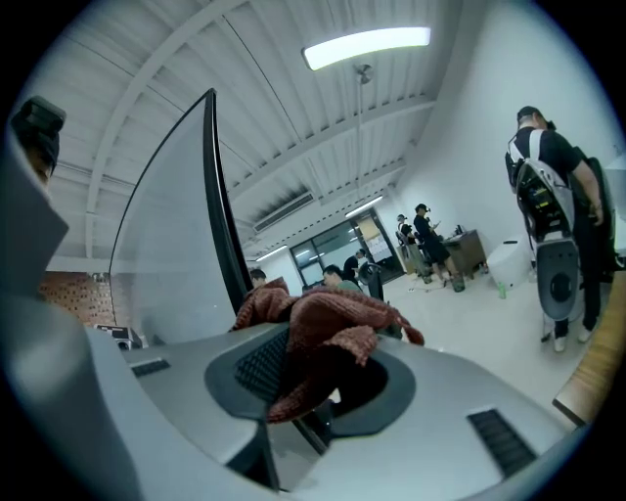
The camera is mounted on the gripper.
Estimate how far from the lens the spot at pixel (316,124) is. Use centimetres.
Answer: 150.0 centimetres
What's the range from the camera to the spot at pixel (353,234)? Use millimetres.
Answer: 4134 millimetres
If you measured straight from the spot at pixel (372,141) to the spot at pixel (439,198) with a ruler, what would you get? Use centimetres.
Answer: 176.9 centimetres
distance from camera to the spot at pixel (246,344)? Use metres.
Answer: 0.077 metres
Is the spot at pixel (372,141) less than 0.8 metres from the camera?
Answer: nope
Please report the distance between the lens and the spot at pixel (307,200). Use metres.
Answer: 2.604 metres
